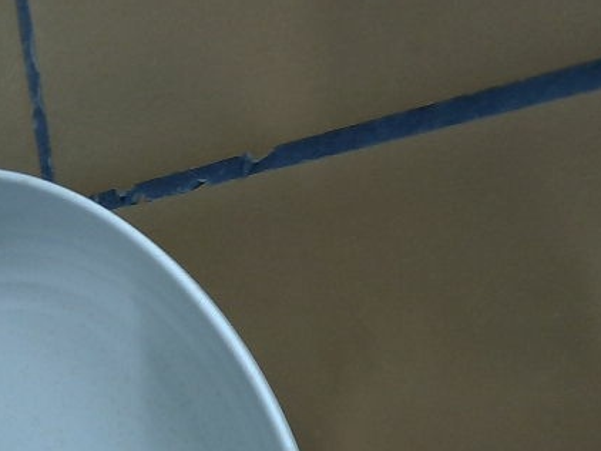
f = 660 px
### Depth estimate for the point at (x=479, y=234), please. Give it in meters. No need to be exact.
0.25 m

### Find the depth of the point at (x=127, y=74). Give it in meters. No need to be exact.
0.32 m

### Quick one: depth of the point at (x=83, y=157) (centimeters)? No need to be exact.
33 cm

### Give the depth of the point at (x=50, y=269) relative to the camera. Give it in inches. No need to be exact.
8 in

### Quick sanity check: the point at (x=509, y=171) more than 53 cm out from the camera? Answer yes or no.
no

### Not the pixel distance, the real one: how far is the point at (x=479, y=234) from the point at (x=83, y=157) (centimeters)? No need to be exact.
20 cm

